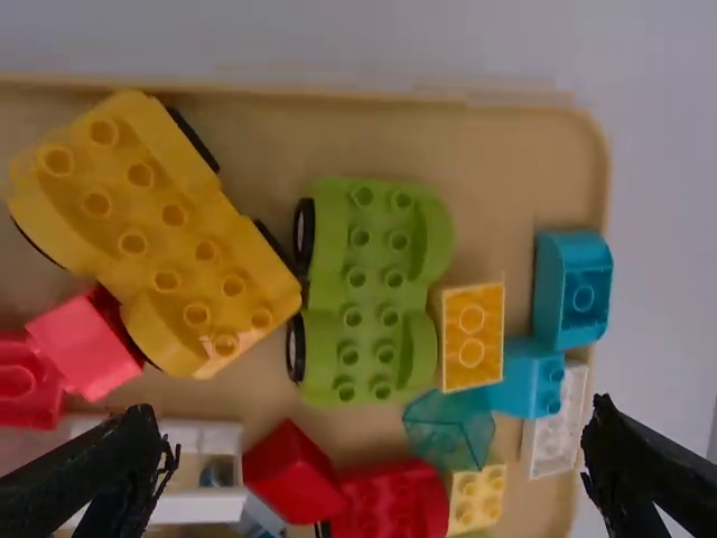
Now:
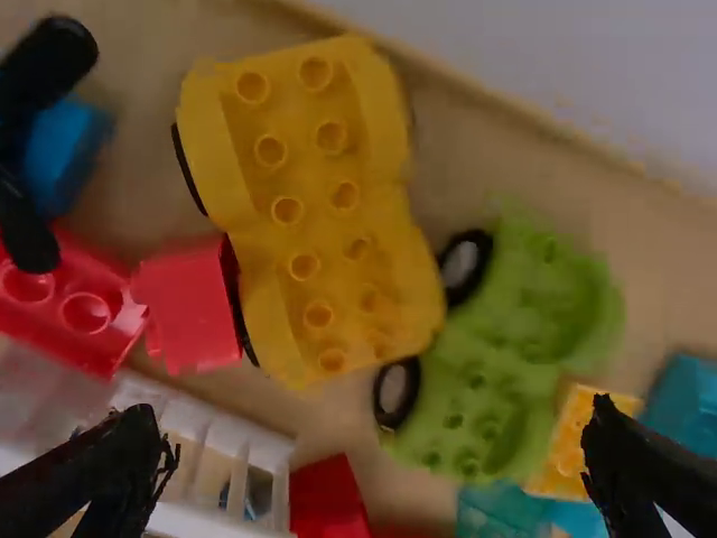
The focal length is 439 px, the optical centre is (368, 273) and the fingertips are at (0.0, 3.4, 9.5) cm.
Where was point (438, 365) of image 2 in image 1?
[317, 316]
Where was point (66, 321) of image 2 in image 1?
[2, 394]
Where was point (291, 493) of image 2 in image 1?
[254, 465]
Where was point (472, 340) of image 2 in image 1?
[335, 286]
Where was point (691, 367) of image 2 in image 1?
[550, 240]
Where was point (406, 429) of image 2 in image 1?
[310, 378]
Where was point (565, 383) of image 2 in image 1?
[434, 293]
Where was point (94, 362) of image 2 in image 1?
[39, 418]
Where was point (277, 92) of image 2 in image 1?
[81, 157]
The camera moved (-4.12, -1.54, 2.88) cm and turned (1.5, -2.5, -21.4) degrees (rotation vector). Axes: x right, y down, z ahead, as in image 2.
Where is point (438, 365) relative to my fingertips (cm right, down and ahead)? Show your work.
In image 1: (317, 316)
Lens distortion: small
Without the rotation = (317, 316) rotated by (-1.5, 2.5, 21.4) degrees = (322, 309)
Shift in x = 322 − 438 = -116 px
Pixels from centre = 322 − 368 = -46 px
Depth = (focal length × move right − pixels from centre × move ahead) / shift = (439 × (-4.12) − (-46) × 2.88) / (-116) = (-1808.68 − (-132.48)) / (-116) = -1676.2 / (-116) = 14.5 cm
Right of the camera = (x − centre x) × depth / focal length = (438 − 368) × 14.5 / 439 = 2.3 cm
Down from the camera = (y − centre y) × depth / focal length = (365 − 273) × 14.5 / 439 = 3.0 cm
From the fingertips = (right, down, depth) − fingertips = (2.3, 3.0, 14.5) − (0.0, 3.4, 9.5) = (2.3, -0.4, 5.0) cm
Is that point where the fingertips would close? no
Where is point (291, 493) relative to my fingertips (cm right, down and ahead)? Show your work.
In image 1: (254, 465)
Lens distortion: small
Without the rotation = (254, 465) rotated by (-1.5, 2.5, 21.4) degrees = (209, 424)
Shift in x = 209 − 291 = -82 px
Pixels from centre = 209 − 368 = -159 px
Depth = (focal length × move right − pixels from centre × move ahead) / shift = (439 × (-4.12) − (-159) × 2.88) / (-82) = (-1808.68 − (-457.92)) / (-82) = -1350.76 / (-82) = 16.5 cm
Right of the camera = (x − centre x) × depth / focal length = (291 − 368) × 16.5 / 439 = -2.9 cm
Down from the camera = (y − centre y) × depth / focal length = (493 − 273) × 16.5 / 439 = 8.3 cm
From the fingertips = (right, down, depth) − fingertips = (-2.9, 8.3, 16.5) − (0.0, 3.4, 9.5) = (-2.9, 4.9, 7.0) cm
Is that point where the fingertips would close? no
